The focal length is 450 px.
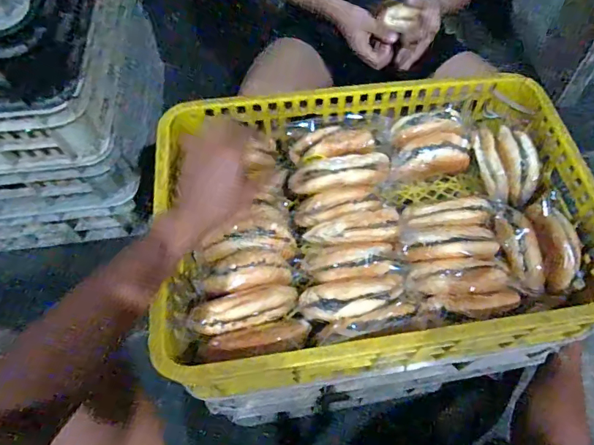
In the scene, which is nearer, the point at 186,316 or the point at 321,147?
the point at 186,316

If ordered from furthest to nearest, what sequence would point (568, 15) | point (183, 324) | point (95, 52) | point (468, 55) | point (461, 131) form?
point (568, 15)
point (468, 55)
point (95, 52)
point (461, 131)
point (183, 324)

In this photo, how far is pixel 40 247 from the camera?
3.522ft

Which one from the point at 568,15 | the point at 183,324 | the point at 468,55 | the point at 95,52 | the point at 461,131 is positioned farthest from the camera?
the point at 568,15

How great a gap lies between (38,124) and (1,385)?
734mm

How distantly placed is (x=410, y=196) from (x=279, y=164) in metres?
0.232

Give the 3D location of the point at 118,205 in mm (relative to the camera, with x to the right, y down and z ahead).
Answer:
(-373, -36, 989)

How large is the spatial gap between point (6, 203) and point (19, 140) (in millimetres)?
206

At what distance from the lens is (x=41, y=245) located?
107.5 cm

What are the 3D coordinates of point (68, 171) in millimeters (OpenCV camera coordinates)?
(-408, -93, 854)

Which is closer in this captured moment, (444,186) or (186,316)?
(186,316)

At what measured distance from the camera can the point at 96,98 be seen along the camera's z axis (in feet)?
2.658

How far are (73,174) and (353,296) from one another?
578 millimetres

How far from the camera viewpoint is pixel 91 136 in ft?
2.698

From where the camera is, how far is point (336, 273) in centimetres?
62.7

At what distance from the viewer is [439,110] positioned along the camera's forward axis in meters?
0.735

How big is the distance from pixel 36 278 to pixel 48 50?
637 millimetres

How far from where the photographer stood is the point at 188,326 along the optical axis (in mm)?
618

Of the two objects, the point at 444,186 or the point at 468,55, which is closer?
the point at 444,186

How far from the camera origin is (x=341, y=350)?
0.509m

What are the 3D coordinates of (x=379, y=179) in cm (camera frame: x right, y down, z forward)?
(13.7, -7.1, 72.7)

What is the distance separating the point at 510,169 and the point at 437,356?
0.331m

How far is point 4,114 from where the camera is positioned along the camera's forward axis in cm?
73.1
